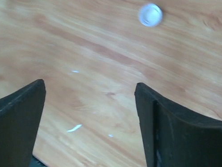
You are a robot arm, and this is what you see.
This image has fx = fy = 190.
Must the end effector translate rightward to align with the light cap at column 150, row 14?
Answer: yes
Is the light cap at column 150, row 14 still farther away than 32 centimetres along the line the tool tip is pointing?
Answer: no
